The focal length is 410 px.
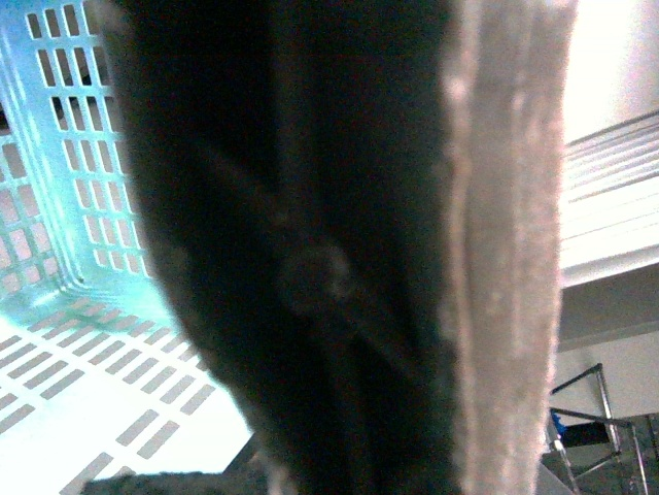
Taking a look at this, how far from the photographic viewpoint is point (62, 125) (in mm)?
294

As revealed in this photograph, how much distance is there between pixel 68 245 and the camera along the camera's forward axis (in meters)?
0.315

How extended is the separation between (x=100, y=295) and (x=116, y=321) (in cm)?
3.4

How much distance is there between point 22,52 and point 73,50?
3.8 cm

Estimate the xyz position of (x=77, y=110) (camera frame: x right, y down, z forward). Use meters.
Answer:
(-0.176, -0.100, 0.284)

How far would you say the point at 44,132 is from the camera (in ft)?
0.946

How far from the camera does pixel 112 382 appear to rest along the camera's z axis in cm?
24.8

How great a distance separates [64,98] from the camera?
27.6cm

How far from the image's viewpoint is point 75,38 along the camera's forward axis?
0.865 ft

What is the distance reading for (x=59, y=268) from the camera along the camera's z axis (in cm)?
32.0

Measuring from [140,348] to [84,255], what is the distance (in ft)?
0.326

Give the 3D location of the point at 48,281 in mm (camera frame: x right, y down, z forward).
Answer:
(-220, 21, 320)

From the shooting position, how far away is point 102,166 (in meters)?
0.294

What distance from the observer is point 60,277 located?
322mm

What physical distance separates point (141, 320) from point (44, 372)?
66mm

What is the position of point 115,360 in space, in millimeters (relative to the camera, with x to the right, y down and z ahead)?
(-139, 70, 266)
